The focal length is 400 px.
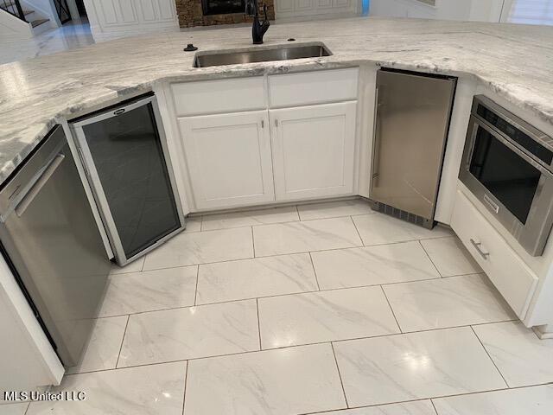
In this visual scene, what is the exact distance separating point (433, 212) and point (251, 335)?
1.22 m

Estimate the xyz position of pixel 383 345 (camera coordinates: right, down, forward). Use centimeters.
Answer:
(44, 57, 166)

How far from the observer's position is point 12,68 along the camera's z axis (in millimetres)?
2311

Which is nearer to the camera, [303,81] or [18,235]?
[18,235]

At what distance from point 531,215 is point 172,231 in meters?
1.81

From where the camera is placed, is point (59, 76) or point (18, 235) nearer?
point (18, 235)

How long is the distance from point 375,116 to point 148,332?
5.27 feet

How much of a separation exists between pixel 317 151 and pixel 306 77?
0.44 metres

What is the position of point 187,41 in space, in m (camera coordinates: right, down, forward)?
(-0.60, -1.11, 2.69)

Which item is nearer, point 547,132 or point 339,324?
point 547,132

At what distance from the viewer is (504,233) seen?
1688 mm

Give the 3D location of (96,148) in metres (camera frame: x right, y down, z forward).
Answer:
(-0.83, -0.27, 1.85)

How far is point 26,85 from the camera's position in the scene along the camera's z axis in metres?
2.00

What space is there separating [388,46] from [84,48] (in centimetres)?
194

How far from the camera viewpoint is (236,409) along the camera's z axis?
1463 millimetres

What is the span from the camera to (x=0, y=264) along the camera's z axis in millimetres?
1243

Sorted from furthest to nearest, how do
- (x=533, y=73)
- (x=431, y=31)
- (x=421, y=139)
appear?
1. (x=431, y=31)
2. (x=421, y=139)
3. (x=533, y=73)

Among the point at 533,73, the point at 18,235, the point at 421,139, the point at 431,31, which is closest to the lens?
the point at 18,235

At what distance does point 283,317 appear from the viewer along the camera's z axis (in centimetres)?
182

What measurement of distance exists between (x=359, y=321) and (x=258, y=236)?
831 mm

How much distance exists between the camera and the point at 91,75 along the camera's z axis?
207 centimetres

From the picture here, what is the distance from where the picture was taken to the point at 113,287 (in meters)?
2.05

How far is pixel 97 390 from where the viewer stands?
5.09ft
